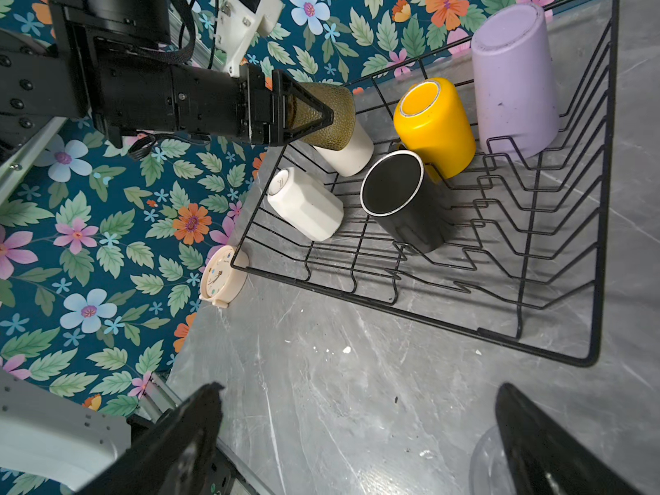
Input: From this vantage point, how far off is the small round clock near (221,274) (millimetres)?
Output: about 660 mm
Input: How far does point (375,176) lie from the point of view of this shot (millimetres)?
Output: about 317 mm
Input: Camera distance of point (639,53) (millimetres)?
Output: about 290 mm
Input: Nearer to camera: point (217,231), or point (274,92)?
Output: point (274,92)
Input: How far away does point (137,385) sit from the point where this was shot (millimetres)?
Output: about 719 mm
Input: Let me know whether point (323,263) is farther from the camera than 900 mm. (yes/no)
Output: no
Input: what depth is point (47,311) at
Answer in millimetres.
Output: about 609 mm
